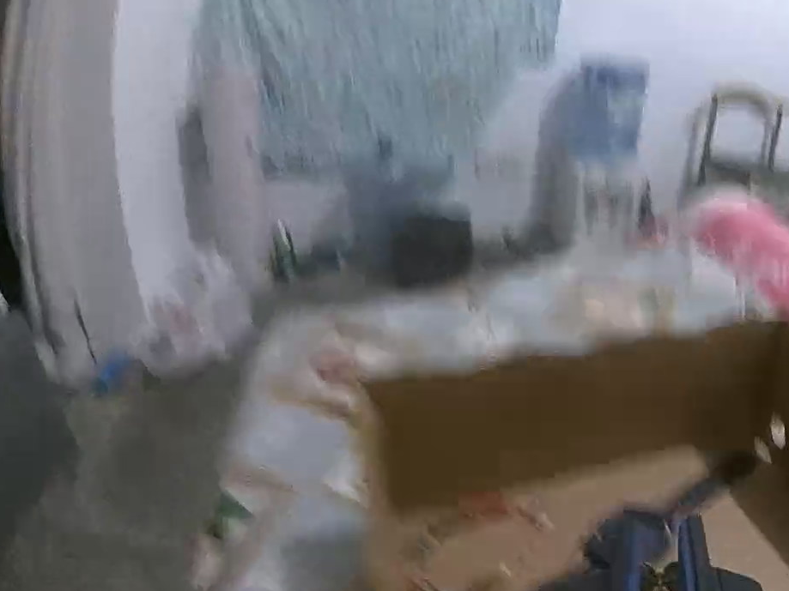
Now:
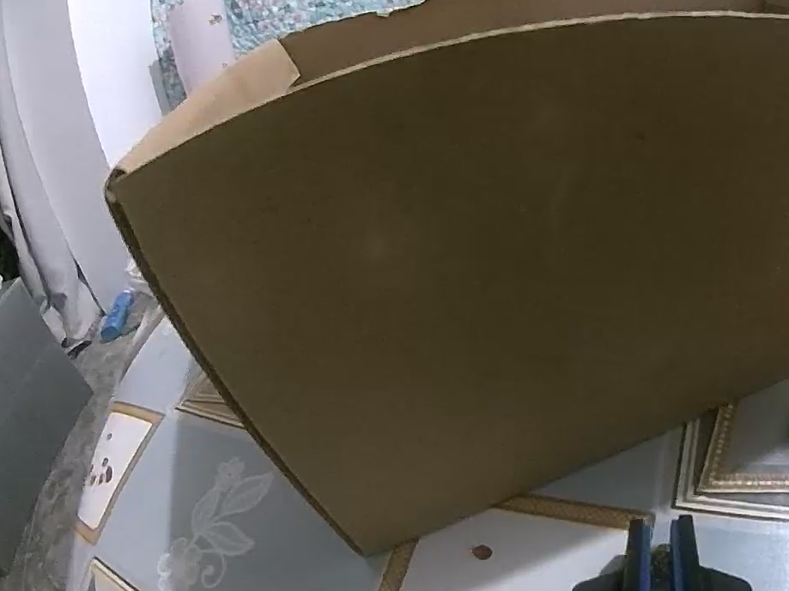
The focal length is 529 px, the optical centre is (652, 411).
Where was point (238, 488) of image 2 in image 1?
out of view
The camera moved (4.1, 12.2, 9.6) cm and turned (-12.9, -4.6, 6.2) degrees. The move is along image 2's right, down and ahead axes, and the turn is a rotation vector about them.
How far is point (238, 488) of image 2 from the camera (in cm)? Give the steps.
Match in image 1: out of view, so can't triangulate
Estimated depth ≈ 13.8 cm
